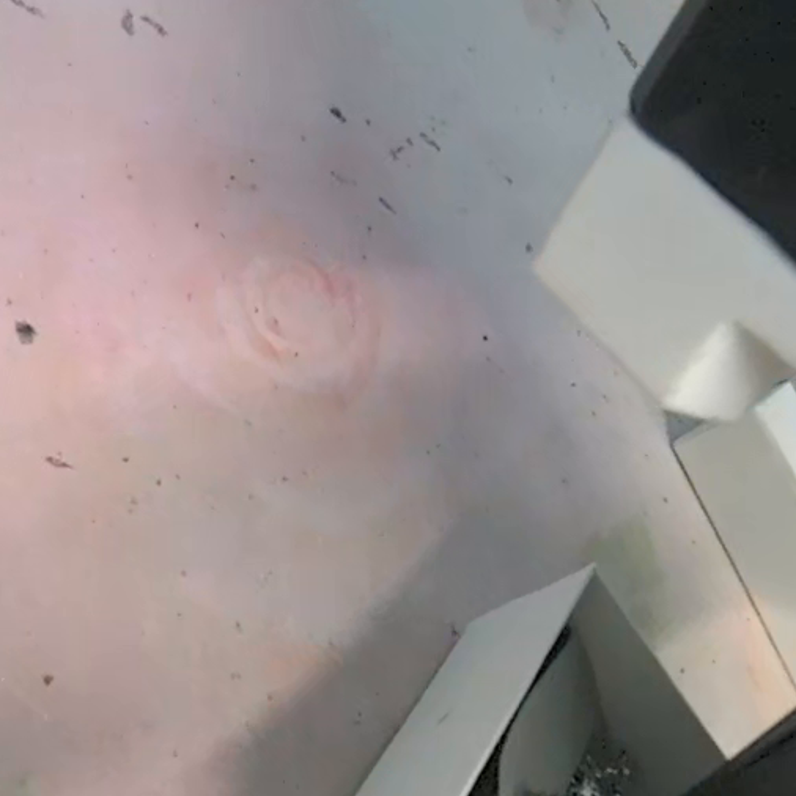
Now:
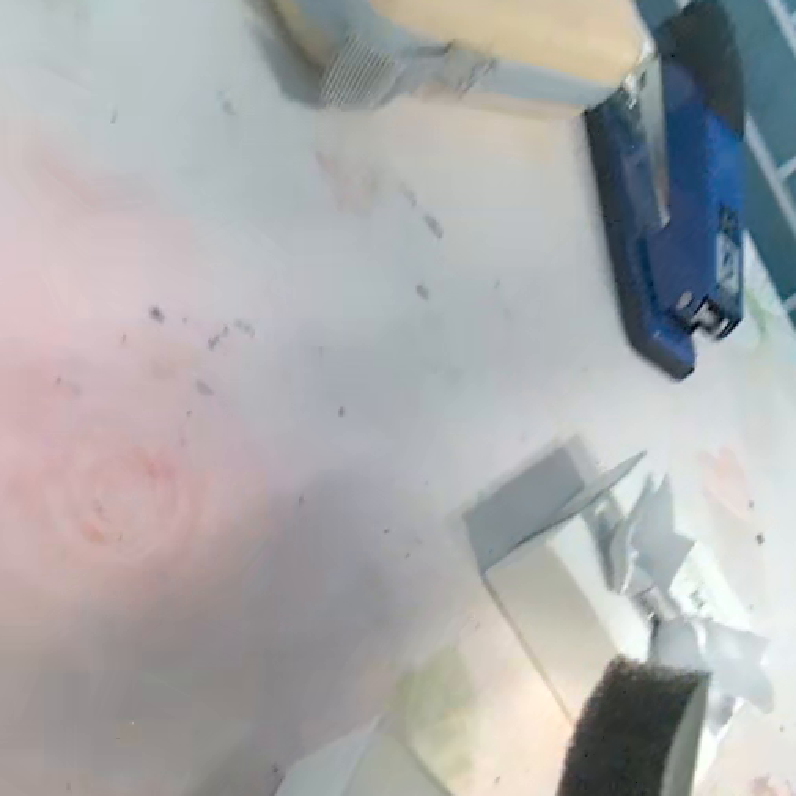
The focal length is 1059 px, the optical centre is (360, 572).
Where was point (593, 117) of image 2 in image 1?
out of view
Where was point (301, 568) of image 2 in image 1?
[484, 414]
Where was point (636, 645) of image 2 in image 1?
out of view
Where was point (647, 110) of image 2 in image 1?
out of view
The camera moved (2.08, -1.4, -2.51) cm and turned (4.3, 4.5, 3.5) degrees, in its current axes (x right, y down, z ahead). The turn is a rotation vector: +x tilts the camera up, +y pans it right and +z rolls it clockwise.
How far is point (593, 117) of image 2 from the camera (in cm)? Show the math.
Same point in image 1: out of view, so can't triangulate
Depth by eye: about 45.9 cm
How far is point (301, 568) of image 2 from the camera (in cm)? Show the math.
Same point in image 1: (484, 414)
Lens distortion: small, but non-square pixels can throw off triangulation
Depth by eye: about 24.9 cm
